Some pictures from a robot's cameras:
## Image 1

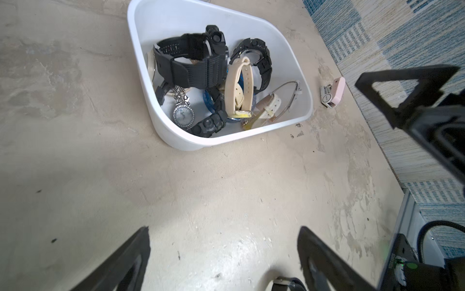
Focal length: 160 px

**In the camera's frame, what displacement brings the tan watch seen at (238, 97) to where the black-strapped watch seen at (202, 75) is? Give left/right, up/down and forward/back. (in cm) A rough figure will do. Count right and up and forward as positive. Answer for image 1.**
(-4, +1, -4)

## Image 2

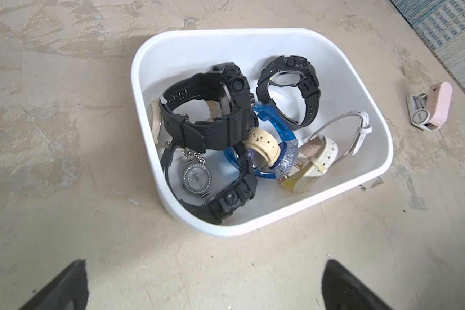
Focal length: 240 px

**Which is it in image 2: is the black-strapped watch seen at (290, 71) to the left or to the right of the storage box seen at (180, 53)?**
right

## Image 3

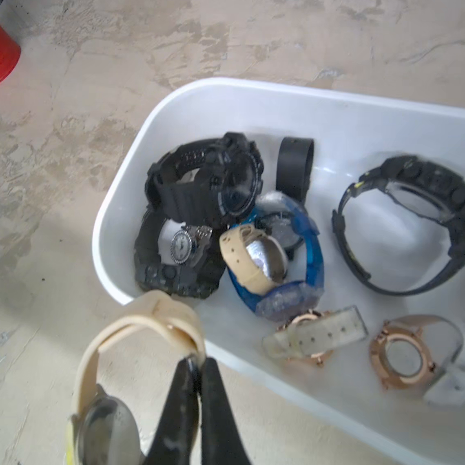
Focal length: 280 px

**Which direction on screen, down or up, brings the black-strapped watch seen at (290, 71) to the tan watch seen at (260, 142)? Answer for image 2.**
down

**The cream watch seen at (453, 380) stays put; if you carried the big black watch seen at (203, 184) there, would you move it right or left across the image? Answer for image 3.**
right

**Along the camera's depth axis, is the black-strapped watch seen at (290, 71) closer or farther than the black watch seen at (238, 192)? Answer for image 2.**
farther

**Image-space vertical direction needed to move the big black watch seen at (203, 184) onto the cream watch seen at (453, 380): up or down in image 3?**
down

